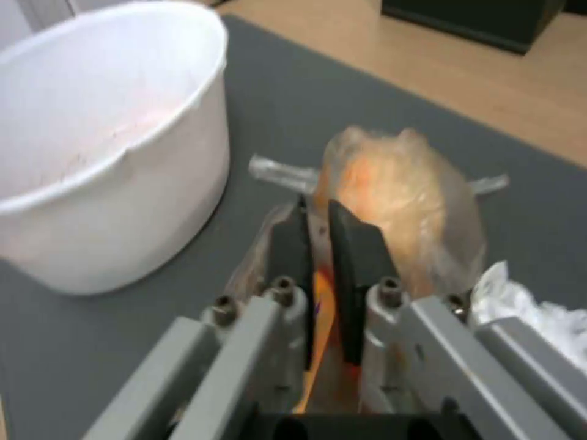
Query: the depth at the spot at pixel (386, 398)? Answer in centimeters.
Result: approximately 9.1 cm
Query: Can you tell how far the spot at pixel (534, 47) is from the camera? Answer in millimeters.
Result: approximately 356 mm
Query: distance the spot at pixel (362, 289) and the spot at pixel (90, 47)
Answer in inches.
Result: approximately 13.0 in
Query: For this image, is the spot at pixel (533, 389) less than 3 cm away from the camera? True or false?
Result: false
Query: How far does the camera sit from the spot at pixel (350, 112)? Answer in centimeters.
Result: approximately 31.9 cm
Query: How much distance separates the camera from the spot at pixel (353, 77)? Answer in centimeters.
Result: approximately 35.7 cm
